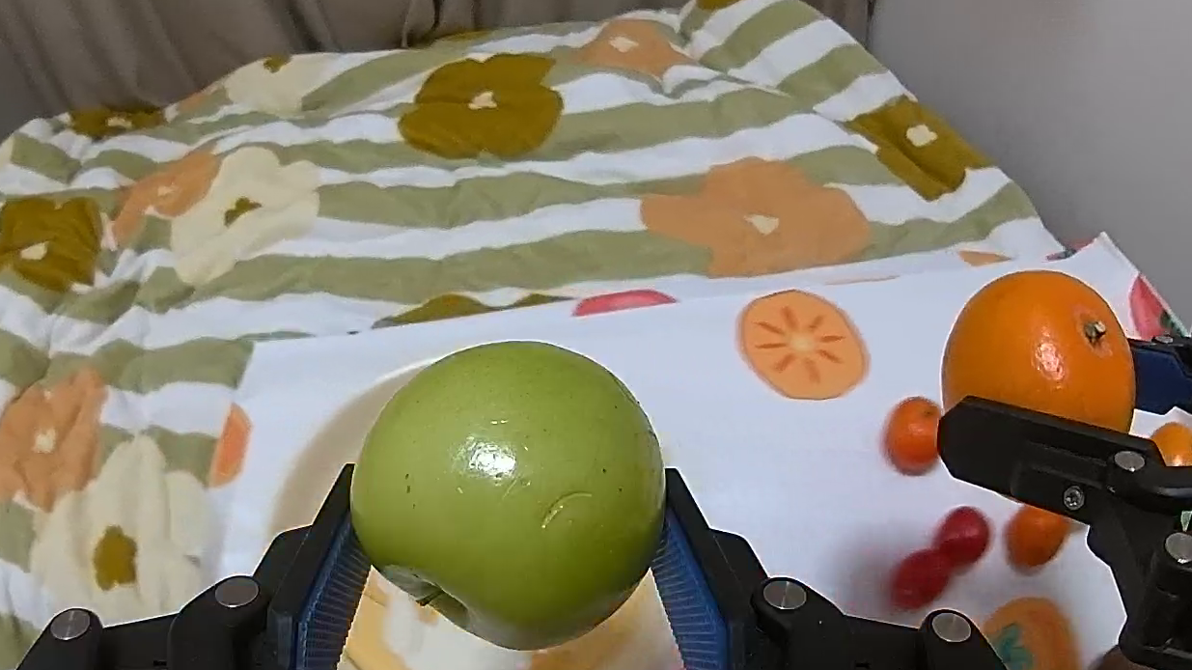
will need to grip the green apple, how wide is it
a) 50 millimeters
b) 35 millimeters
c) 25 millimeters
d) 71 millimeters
a)
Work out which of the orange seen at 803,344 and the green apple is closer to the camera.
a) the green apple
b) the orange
a)
